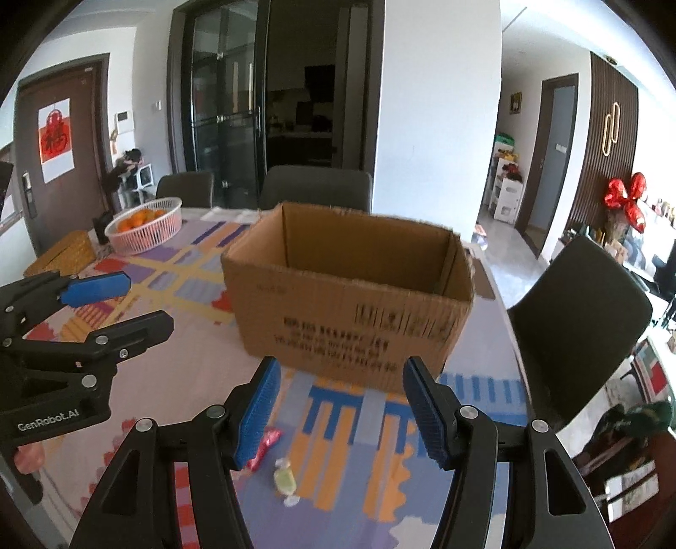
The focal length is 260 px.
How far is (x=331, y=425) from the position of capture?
0.825 ft

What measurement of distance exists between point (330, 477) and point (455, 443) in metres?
0.20

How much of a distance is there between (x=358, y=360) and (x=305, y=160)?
3.46 metres

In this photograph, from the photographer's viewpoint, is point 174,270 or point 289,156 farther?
point 289,156

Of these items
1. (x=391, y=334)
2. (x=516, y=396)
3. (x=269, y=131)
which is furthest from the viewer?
(x=269, y=131)

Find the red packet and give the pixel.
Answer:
(266, 444)

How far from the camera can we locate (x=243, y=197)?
173.5 centimetres

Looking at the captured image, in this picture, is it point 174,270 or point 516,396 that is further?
point 174,270

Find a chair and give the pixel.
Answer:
(579, 304)

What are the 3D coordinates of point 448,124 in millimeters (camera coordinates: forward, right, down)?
(1014, 528, -819)

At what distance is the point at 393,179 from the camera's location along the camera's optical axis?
50.05 inches

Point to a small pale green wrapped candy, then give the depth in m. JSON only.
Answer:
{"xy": [285, 482], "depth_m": 0.189}

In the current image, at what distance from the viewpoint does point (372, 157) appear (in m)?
1.23

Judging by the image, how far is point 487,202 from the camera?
10.887 feet

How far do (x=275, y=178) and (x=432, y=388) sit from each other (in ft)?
2.79

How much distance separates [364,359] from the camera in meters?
0.25

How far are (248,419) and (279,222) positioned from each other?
0.30 metres

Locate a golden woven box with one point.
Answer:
(64, 254)

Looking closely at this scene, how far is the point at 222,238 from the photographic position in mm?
581

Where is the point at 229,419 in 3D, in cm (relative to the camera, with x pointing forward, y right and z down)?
(7.3, -3.7, 4.3)

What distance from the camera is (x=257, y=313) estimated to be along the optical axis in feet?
0.84
